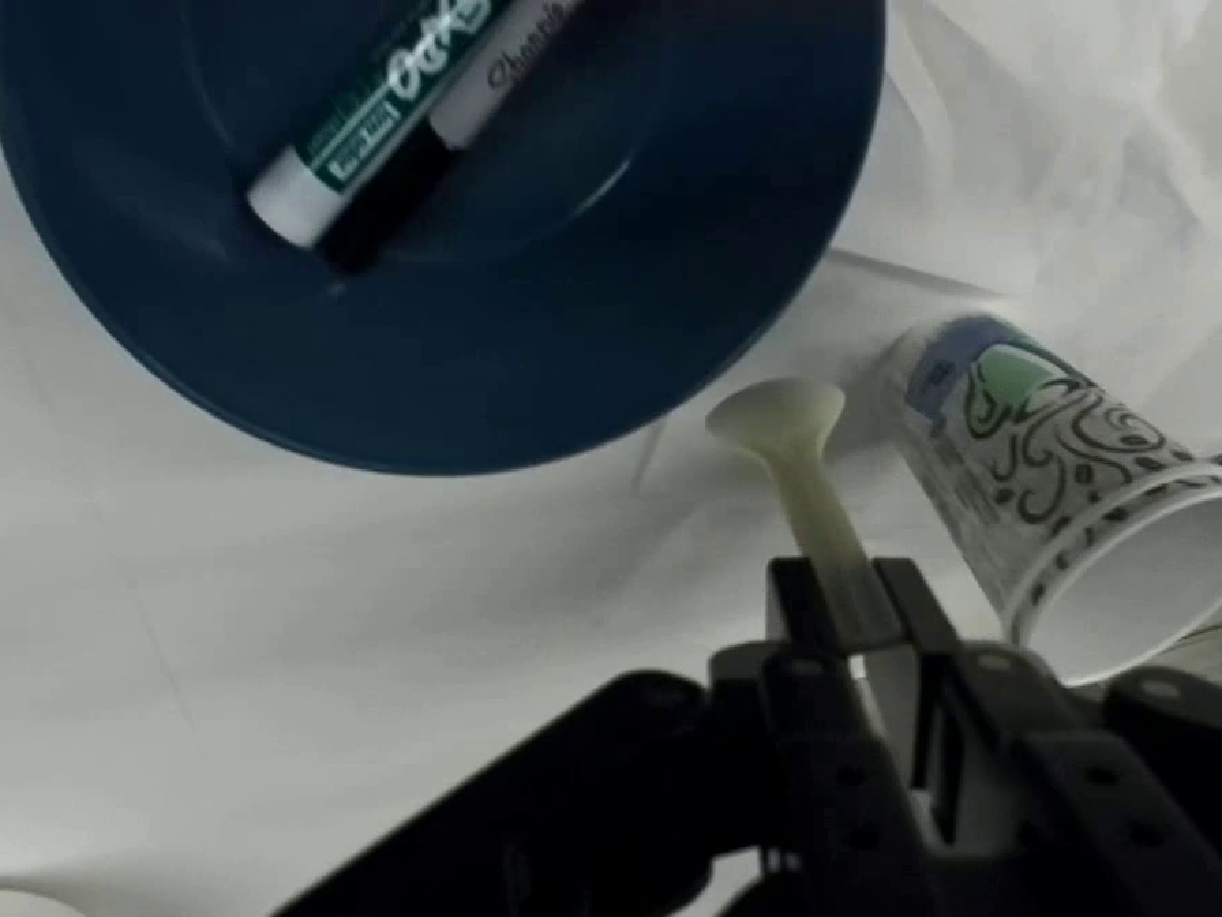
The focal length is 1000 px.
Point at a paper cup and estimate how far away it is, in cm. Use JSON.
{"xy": [1106, 530], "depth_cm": 28.9}
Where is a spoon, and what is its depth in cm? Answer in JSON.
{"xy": [773, 420], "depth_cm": 19.7}
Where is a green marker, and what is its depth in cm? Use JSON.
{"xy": [318, 172], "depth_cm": 24.5}
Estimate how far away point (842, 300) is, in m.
0.356
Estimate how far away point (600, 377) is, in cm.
27.9
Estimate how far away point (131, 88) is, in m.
0.216
